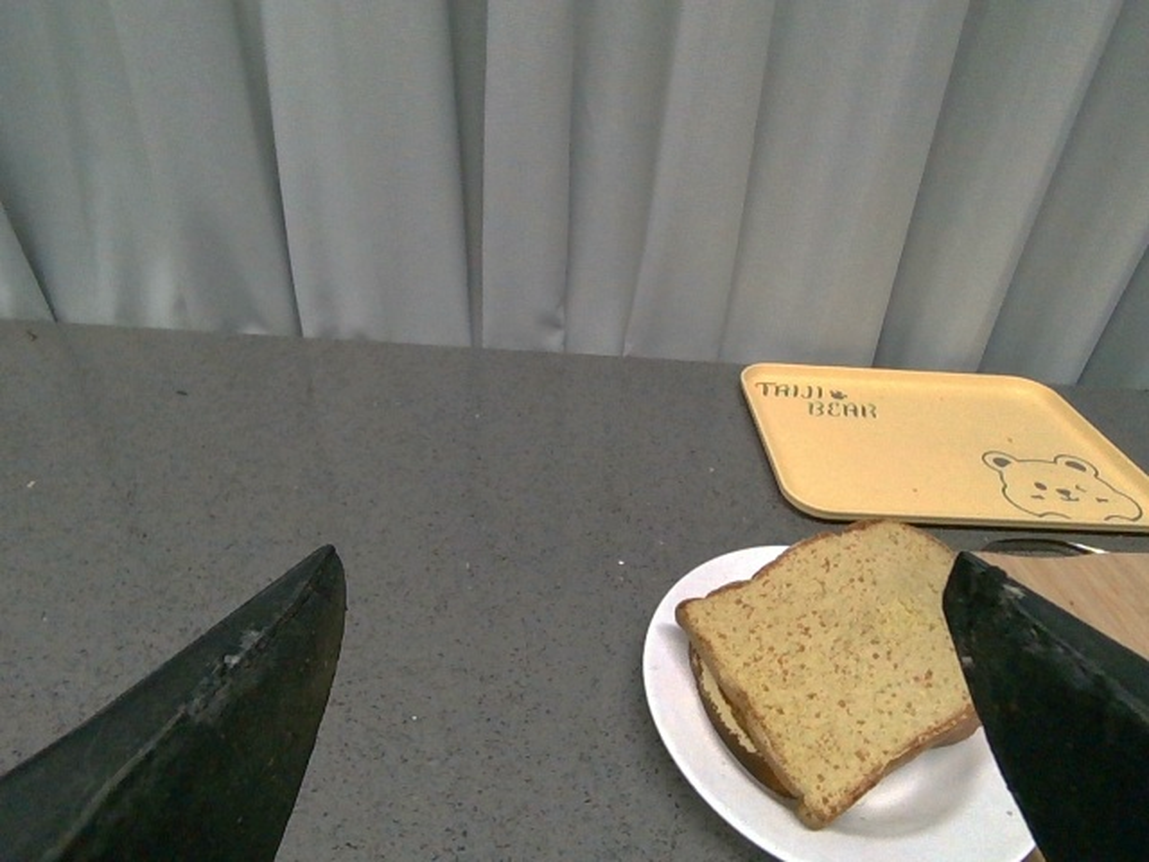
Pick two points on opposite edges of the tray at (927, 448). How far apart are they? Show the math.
Actual size ≈ 32.0 cm
Edge pixels: (762, 439), (1128, 458)
Apparent size = √((1128 - 762)² + (458 - 439)²) = 366 px
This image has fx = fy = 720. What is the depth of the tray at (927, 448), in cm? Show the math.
Distance from the camera = focal length · actual size / apparent size = 720 · 32.0 / 366 = 63.0 cm
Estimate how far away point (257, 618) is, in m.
0.081
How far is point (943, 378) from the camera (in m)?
0.720
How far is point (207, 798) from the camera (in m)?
0.069
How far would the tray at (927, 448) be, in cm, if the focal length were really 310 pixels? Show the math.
Distance from the camera = focal length · actual size / apparent size = 310 · 32.0 / 366 = 27.1 cm
